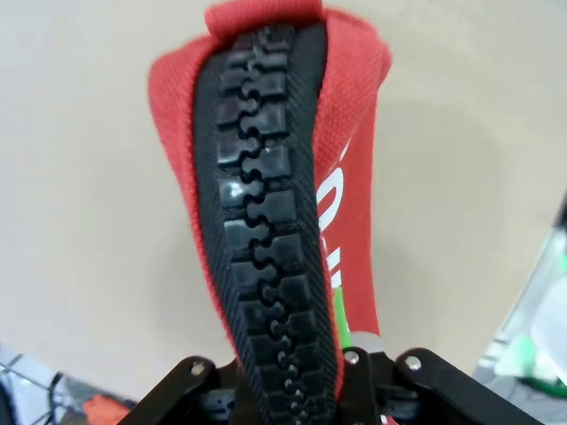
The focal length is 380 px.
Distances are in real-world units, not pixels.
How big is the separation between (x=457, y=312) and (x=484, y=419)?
0.746 ft

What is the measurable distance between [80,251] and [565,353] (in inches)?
21.20

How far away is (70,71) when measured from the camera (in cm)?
21.6

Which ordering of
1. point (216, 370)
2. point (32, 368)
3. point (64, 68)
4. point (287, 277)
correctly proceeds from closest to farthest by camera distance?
point (287, 277)
point (216, 370)
point (64, 68)
point (32, 368)

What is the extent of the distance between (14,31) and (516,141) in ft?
1.217

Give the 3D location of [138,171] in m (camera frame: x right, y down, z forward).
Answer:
(-0.095, -0.027, 0.240)

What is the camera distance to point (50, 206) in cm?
24.6

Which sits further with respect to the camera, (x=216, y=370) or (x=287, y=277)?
(x=216, y=370)

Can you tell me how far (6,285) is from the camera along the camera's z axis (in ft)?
0.879

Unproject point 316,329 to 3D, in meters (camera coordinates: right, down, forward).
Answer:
(0.006, 0.022, 0.068)

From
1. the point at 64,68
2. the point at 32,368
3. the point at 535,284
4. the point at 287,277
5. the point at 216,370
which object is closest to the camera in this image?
the point at 287,277

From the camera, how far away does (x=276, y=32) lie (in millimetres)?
73

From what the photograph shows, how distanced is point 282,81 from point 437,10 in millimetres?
206

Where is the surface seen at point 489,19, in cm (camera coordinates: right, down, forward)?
(13.9, -13.0, 20.9)

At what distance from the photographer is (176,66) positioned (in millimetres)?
77

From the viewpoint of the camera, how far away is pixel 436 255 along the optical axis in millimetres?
263

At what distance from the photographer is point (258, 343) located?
0.069 meters

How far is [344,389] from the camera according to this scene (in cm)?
9.0

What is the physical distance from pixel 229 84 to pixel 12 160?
10.16 inches

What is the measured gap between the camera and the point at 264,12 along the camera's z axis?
8.2cm

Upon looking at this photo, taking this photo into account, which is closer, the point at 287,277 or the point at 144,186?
the point at 287,277

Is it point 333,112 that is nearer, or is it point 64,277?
point 333,112

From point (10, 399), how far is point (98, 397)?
356 millimetres
